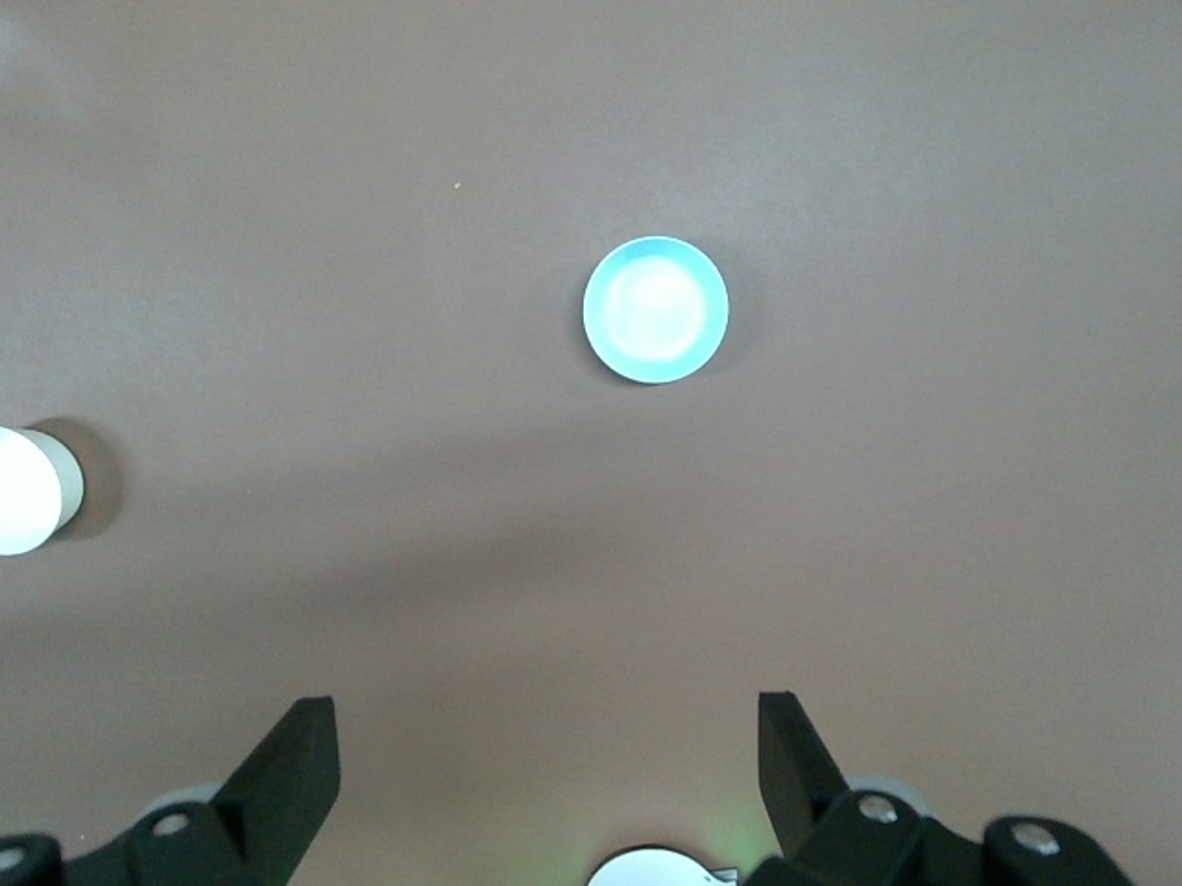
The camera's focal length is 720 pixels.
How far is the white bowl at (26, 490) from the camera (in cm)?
65.0
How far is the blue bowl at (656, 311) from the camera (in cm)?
60.7
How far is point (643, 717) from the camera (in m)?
0.707
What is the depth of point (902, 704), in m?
0.693
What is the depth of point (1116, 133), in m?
0.585
